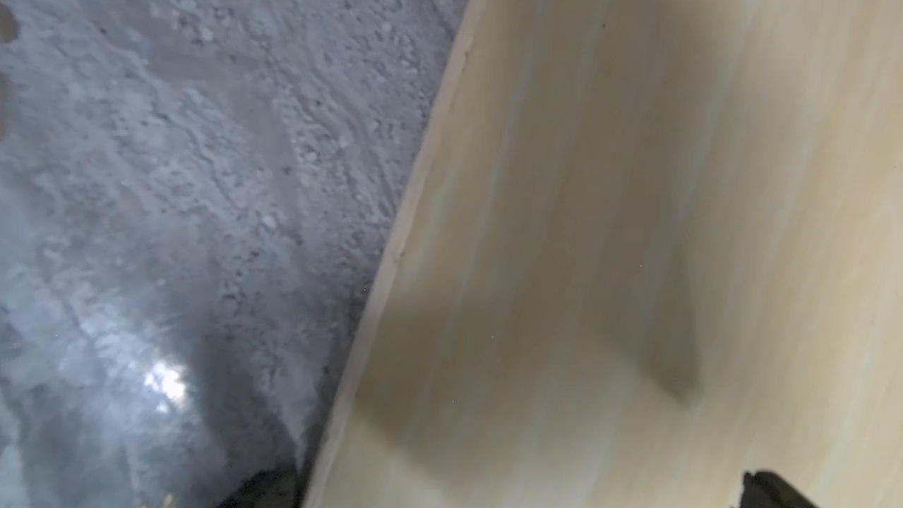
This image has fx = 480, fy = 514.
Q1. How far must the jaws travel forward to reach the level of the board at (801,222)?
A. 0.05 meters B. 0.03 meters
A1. A.

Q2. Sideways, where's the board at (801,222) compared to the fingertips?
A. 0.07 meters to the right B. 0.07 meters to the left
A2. A.

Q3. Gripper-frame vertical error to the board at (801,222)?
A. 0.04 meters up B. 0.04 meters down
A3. A.

